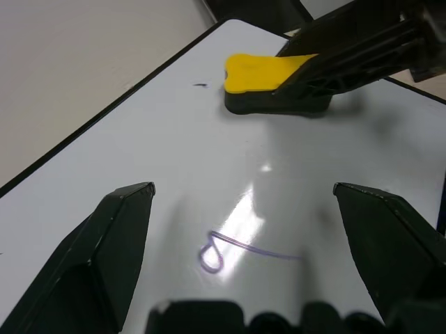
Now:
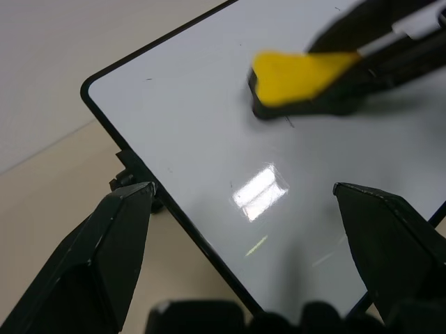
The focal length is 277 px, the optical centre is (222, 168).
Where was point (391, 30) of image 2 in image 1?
moved
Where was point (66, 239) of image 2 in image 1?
on the gripper
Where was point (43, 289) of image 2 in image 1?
on the gripper
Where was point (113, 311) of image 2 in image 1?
on the gripper
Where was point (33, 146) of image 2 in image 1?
out of view
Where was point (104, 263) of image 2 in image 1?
on the gripper
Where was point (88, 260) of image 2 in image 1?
on the gripper
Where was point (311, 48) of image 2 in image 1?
moved
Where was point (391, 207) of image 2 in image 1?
on the gripper
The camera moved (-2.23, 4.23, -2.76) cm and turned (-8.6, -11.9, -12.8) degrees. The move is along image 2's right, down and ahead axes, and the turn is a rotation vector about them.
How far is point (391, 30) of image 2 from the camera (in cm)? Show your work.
Same point in image 1: it moved, so can't triangulate
Estimated depth ≈ 14.6 cm
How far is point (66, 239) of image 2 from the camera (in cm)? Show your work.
Same point in image 1: it moves with the camera, so can't triangulate
Estimated depth ≈ 6.6 cm
